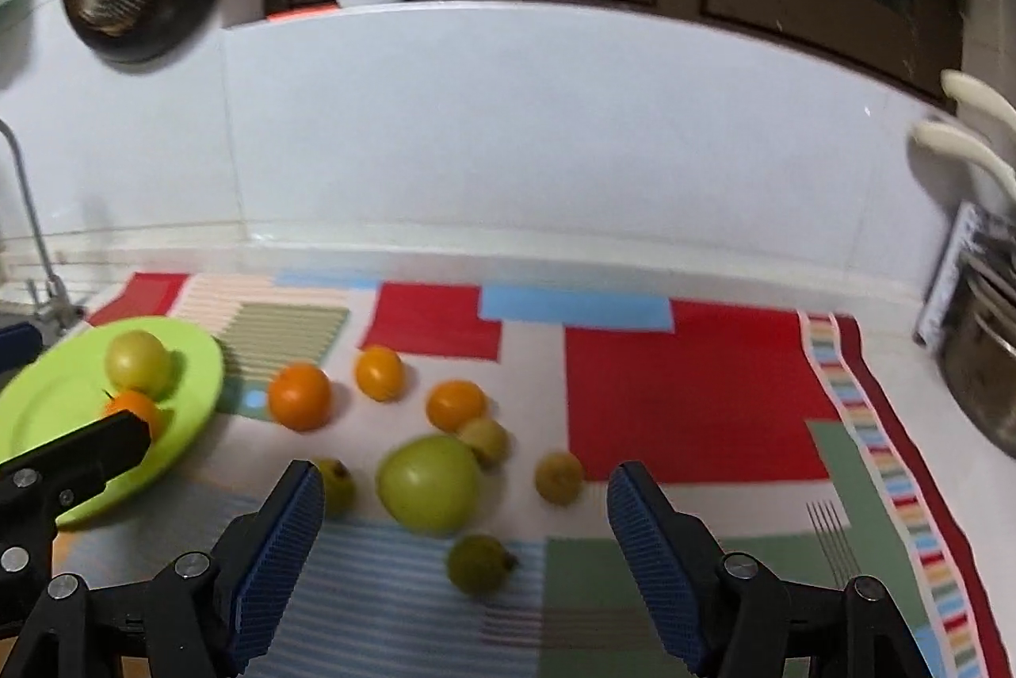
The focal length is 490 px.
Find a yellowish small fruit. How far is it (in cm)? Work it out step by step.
Pixel: (560, 476)
Opposite edges: (534, 479), (585, 479)
Span in pixels = 585 - 534 = 51 px
Real span ≈ 2.6 cm
Distance = focal length · real span / span in pixels = 490 · 2.6 / 51 = 25.0 cm
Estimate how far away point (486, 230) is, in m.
0.41
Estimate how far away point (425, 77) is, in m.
0.34
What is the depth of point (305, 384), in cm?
27.5
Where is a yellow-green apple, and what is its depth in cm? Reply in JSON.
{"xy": [140, 361], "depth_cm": 27.3}
